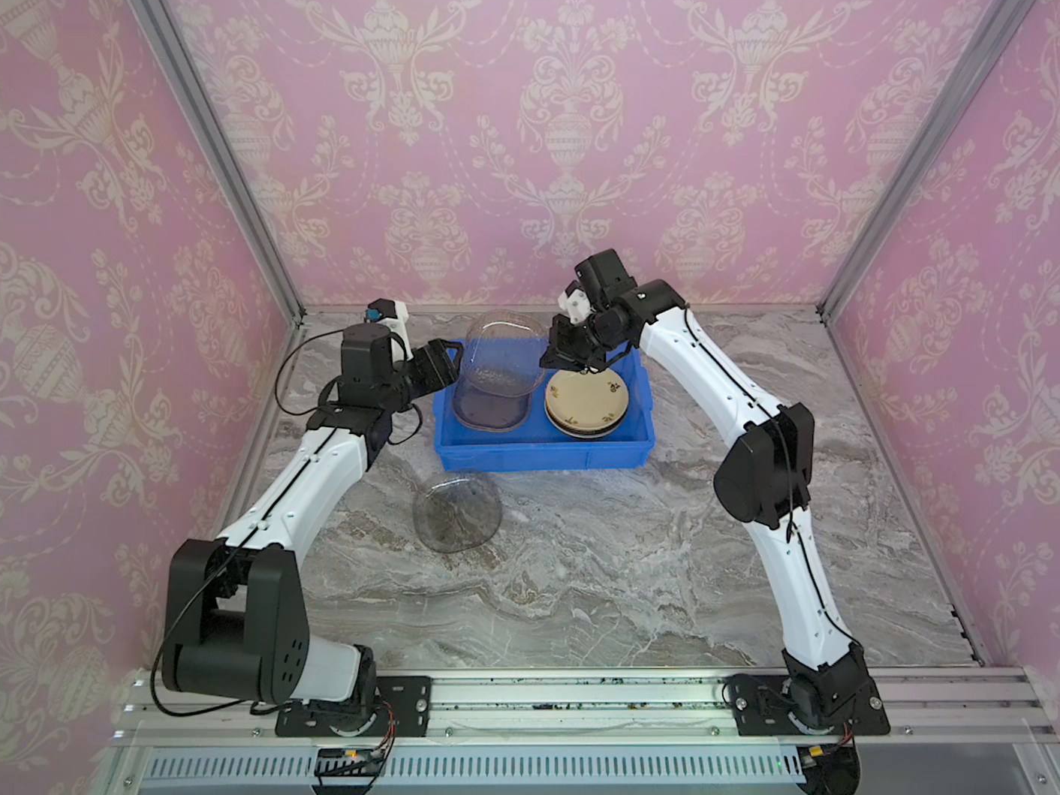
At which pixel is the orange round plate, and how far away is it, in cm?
(560, 427), 100.2 cm
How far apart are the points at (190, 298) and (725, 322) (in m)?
1.027
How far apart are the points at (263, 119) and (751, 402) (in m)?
0.892
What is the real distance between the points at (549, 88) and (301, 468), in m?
0.701
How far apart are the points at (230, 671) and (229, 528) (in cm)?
10.9
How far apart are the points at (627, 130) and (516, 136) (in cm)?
19.1
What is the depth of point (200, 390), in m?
0.938
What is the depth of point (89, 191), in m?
0.705
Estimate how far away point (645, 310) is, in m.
0.690
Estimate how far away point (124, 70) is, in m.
0.768
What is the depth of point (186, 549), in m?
0.442
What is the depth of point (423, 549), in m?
0.892
